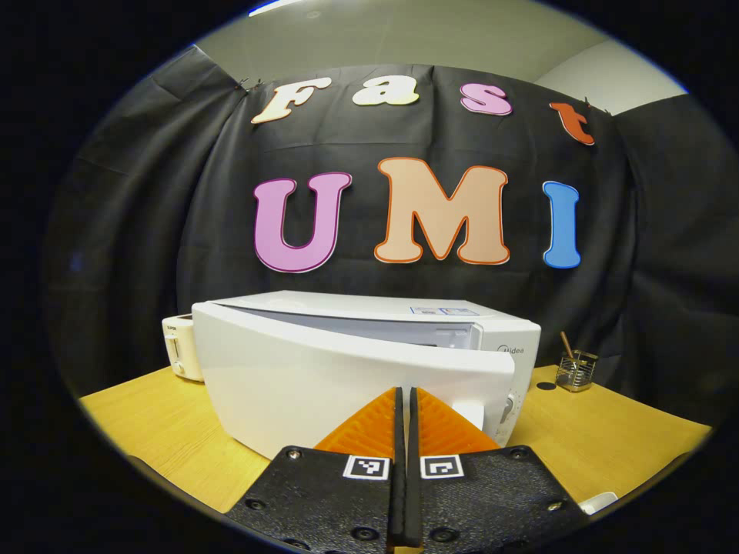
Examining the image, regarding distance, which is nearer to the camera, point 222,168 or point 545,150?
point 545,150

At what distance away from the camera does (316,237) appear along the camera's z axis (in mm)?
595

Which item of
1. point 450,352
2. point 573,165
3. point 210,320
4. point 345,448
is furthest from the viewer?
point 573,165

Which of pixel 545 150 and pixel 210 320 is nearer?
pixel 210 320

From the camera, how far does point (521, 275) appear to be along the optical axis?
0.534 m

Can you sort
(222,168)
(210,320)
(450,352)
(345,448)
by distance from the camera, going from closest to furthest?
(345,448) < (450,352) < (210,320) < (222,168)

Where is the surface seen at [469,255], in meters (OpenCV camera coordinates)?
(0.232, -0.060, 0.539)

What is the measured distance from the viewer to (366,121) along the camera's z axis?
596 millimetres

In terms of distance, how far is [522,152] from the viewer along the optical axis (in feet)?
1.729

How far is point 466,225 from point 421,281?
18.5 cm

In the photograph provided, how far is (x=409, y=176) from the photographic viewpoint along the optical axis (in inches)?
21.72

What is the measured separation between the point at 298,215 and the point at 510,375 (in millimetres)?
615

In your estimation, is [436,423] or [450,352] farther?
[450,352]

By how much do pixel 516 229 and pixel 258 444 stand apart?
692mm

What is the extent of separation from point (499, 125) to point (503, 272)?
20.92 inches

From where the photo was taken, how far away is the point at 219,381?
0.194 metres

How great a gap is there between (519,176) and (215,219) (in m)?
0.910

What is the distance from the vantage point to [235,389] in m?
0.185

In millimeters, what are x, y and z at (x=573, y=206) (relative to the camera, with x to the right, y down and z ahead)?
(579, -242, 501)

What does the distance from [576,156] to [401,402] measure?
3.022 ft

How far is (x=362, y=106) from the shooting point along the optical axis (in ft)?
1.992

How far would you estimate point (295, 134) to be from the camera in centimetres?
63.1

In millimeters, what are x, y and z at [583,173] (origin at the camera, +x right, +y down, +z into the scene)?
(667, -394, 494)
